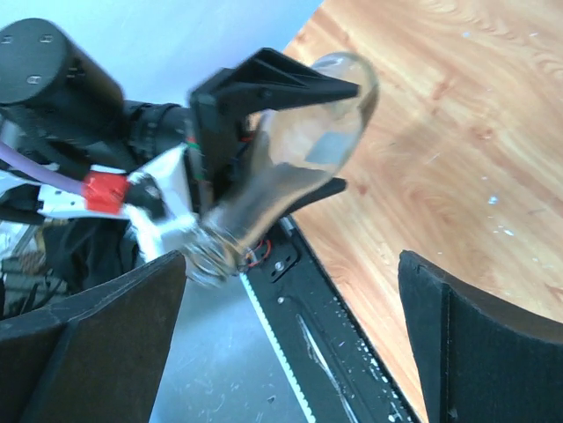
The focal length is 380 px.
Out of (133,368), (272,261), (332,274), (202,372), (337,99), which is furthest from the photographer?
(202,372)

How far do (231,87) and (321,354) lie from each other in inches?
15.77

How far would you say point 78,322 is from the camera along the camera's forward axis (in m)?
0.082

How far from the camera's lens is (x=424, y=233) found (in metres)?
0.463

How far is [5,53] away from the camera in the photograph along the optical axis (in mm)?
230

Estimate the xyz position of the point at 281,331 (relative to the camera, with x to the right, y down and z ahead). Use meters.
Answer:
(0.000, 0.179, 0.565)

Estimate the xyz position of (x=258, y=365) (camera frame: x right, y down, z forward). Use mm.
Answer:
(-35, 234, 580)

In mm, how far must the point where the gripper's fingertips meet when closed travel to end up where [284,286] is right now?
443

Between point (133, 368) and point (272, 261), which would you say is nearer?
point (133, 368)

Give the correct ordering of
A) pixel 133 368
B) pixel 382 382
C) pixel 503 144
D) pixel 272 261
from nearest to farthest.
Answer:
pixel 133 368 < pixel 503 144 < pixel 382 382 < pixel 272 261

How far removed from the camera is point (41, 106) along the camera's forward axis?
0.737 feet

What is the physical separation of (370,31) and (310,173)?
414mm

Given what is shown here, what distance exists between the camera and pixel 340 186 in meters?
0.326

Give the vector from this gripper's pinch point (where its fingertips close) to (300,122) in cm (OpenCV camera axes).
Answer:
(1.0, -8.4, 13.0)

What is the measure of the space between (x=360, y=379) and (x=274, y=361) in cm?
14.2

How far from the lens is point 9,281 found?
8.797 feet

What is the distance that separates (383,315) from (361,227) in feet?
0.401

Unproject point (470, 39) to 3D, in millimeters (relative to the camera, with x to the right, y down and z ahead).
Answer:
(250, -228, 482)

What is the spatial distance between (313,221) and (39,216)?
37.3 cm

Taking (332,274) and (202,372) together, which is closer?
(332,274)

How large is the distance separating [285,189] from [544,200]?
0.296 meters

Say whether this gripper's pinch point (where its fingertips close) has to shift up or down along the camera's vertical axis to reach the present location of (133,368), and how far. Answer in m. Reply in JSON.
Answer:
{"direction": "down", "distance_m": 0.025}

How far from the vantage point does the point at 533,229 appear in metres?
0.386

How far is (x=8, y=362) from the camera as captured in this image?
6.4 cm

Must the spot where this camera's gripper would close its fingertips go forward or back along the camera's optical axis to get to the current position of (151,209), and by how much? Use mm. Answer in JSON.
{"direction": "forward", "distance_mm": 59}

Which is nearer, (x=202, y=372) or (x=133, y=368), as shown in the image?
(x=133, y=368)

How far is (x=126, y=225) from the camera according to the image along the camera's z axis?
2.871ft
